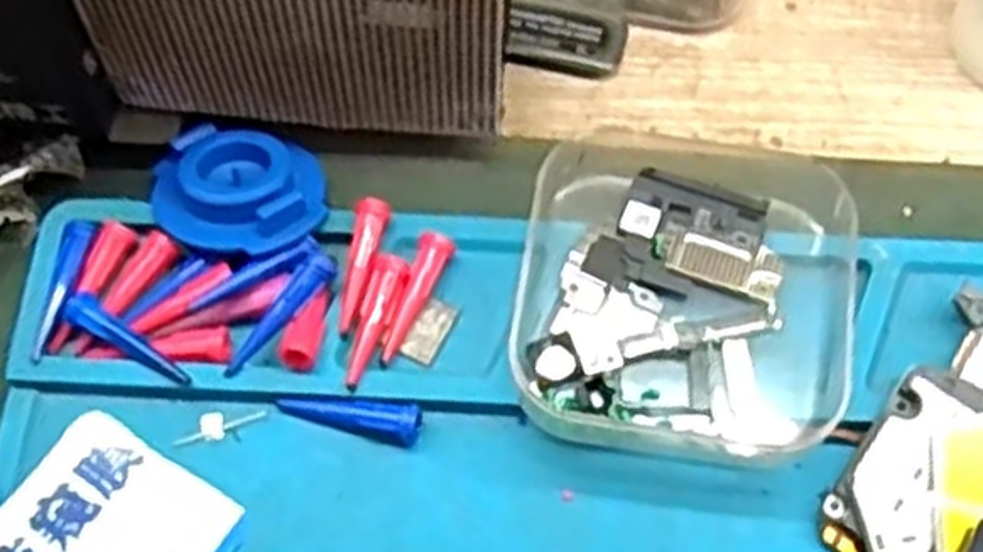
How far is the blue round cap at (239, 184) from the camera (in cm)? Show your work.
Edge pixels: (151, 191), (326, 191)
True span ≈ 3.5 cm
Span in pixels = 326 - 151 = 175 px
Focal length ≈ 1170 px
Distance = focal length × true span / span in pixels = 1170 × 3.5 / 175 = 23.4 cm
